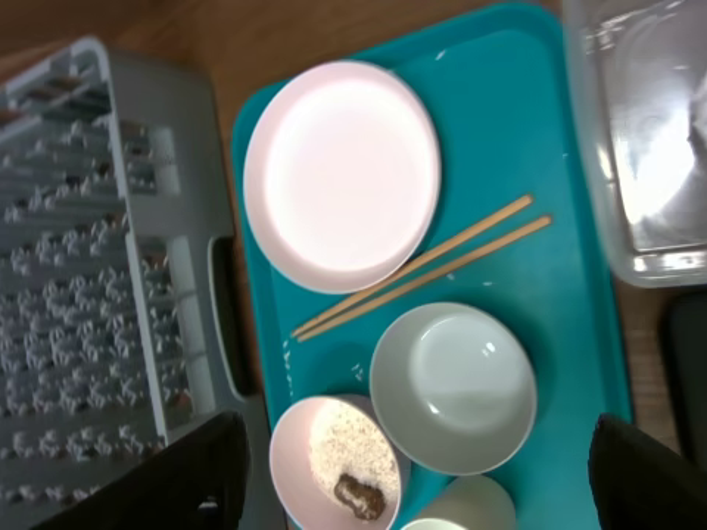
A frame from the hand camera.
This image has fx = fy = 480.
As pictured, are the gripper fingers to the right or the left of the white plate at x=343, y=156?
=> right
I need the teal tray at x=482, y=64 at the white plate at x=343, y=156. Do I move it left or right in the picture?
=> left
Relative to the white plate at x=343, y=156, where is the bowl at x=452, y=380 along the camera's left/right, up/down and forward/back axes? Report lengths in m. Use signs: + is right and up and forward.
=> [+0.088, -0.178, -0.021]
